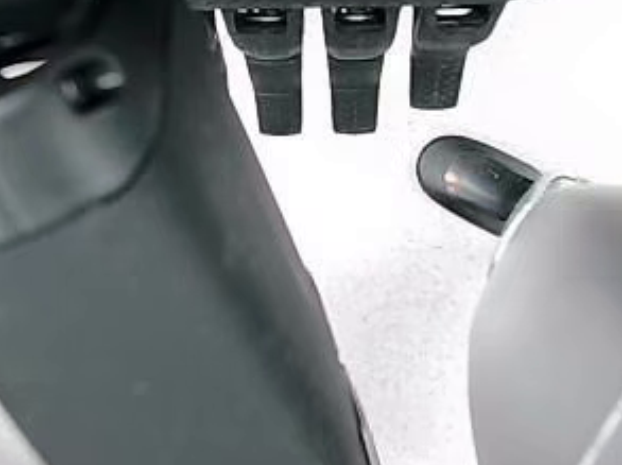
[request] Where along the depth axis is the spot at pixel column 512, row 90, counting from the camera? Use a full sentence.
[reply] The spot at pixel column 512, row 90 has a depth from the camera of 55.7 centimeters.
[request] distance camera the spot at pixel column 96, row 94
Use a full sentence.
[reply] The range from the camera to the spot at pixel column 96, row 94 is 5.2 centimeters.
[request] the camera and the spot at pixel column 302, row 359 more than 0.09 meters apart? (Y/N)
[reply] N
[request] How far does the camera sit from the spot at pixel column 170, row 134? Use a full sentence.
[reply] The spot at pixel column 170, row 134 lies at roughly 5.7 centimeters from the camera.
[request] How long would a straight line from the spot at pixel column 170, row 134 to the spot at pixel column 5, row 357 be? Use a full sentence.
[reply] The direct distance between the spot at pixel column 170, row 134 and the spot at pixel column 5, row 357 works out to 2.7 centimeters.
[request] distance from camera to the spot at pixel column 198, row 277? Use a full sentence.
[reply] Relative to the camera, the spot at pixel column 198, row 277 sits at a depth of 6.1 centimeters.
